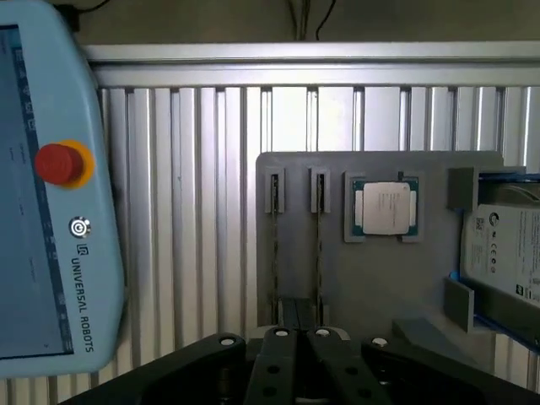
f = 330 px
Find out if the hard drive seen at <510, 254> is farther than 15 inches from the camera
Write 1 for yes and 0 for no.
0

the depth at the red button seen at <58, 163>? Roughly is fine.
9 inches

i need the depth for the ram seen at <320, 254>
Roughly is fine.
11 inches

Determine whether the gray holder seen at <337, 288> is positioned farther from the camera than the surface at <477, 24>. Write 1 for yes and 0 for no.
0

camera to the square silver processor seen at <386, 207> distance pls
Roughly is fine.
11 inches

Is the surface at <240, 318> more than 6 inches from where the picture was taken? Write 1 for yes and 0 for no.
1

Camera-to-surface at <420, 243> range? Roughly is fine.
11 inches

